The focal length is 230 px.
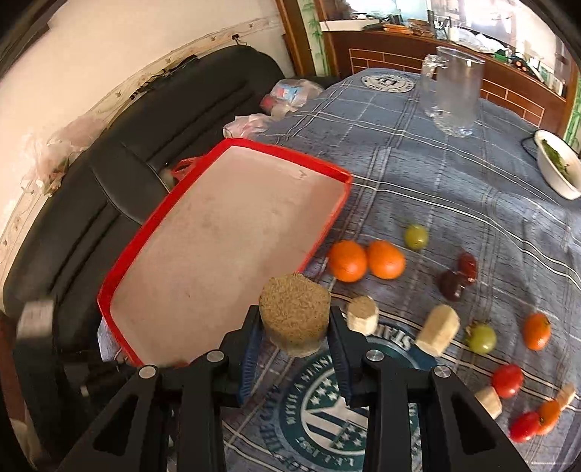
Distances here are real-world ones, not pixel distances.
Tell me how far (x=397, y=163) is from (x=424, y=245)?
4.73 inches

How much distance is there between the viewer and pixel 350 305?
17.5cm

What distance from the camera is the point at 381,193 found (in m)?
0.255

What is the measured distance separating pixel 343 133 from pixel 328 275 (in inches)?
9.45

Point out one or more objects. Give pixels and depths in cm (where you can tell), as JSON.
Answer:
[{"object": "clear glass mug", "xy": [453, 95]}, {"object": "black sofa", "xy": [110, 174], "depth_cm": 65.3}, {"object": "white bowl", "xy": [560, 171]}, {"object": "blue plaid cloth", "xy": [419, 174], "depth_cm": 25.4}, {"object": "green tomato", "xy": [482, 338], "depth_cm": 12.7}]

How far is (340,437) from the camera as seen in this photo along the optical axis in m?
0.129

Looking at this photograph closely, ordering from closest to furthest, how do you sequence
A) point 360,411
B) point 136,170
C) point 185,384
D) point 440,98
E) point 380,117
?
point 185,384 < point 360,411 < point 440,98 < point 380,117 < point 136,170

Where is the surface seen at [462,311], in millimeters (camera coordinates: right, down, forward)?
(157, 66, 160)

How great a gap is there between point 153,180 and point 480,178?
0.962 metres

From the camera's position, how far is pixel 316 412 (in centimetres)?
14.5

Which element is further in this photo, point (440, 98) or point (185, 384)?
point (440, 98)

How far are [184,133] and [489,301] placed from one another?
104.1cm

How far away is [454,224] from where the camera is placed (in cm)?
20.7

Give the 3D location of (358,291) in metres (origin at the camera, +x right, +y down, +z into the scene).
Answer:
(0.062, 0.049, 0.198)

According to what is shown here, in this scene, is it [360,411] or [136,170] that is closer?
[360,411]

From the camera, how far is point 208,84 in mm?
834

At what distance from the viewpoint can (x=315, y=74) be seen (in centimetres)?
126.8

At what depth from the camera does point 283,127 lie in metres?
0.376
